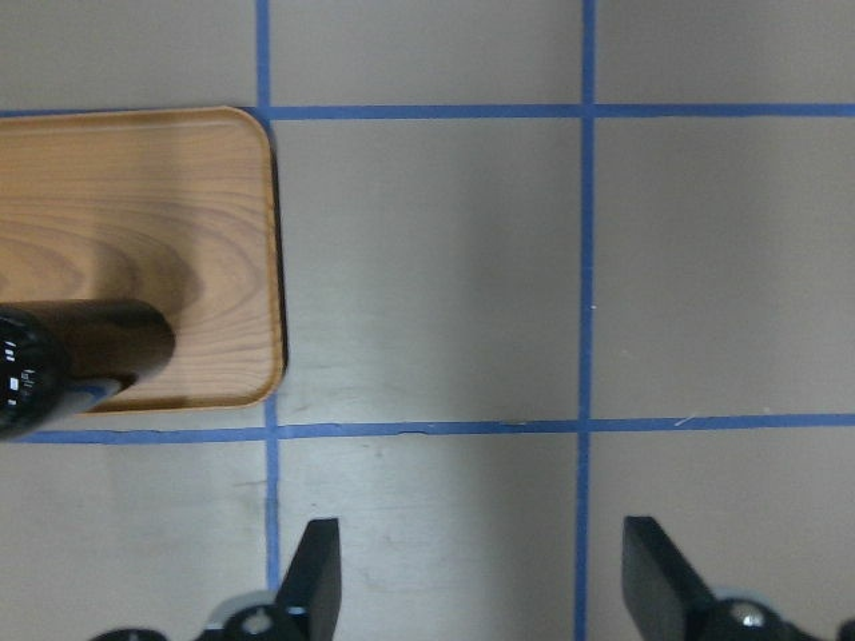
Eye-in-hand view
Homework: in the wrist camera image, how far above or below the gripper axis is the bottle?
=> up by 2.2 centimeters
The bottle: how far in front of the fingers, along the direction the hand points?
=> 18.2 centimeters
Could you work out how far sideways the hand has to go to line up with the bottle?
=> left by 20.9 centimeters
